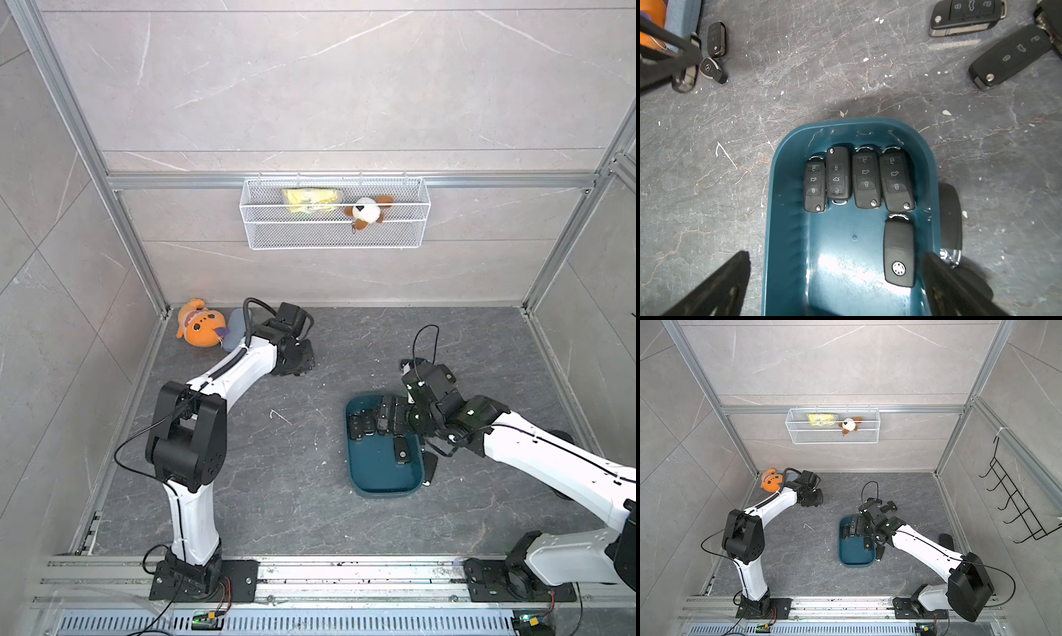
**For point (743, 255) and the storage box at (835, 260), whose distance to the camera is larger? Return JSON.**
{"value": "storage box at (835, 260)"}

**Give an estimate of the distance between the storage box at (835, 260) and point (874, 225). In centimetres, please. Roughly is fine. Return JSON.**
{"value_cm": 7}

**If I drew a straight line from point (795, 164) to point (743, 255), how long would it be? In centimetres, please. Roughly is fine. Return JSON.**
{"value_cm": 14}

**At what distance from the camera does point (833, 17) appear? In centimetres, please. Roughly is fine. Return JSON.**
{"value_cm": 26}

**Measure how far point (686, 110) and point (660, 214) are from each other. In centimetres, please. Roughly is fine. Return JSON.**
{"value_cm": 21}

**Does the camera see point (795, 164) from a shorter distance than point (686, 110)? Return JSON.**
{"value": true}

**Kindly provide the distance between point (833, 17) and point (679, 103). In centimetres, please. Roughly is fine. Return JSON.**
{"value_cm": 37}

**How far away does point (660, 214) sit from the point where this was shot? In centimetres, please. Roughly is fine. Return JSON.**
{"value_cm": 34}

